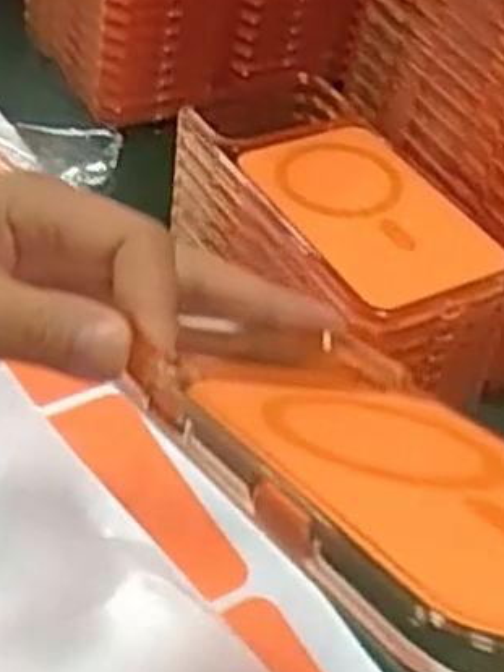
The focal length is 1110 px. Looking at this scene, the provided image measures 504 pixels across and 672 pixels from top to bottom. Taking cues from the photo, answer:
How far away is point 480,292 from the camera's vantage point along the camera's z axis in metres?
0.441

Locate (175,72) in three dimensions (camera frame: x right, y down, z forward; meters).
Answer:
(-0.045, -0.154, 0.636)

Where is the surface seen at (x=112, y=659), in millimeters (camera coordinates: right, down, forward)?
(-49, 112, 407)

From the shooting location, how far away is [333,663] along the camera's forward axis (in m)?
0.410

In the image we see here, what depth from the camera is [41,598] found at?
0.421m

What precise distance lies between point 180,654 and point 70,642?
40 mm

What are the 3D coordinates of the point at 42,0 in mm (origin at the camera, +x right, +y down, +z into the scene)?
(-133, -212, 685)

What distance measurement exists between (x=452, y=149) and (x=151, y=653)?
0.240 metres

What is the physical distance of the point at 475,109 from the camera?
462 millimetres

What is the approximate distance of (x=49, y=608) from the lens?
418 millimetres

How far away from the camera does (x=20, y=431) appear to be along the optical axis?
46.6 cm

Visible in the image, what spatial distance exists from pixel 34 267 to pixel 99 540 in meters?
0.163

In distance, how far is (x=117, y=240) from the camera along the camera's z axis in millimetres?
291

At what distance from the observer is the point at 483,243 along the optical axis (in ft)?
1.477

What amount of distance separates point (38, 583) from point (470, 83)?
263 millimetres

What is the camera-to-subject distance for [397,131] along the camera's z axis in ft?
1.690
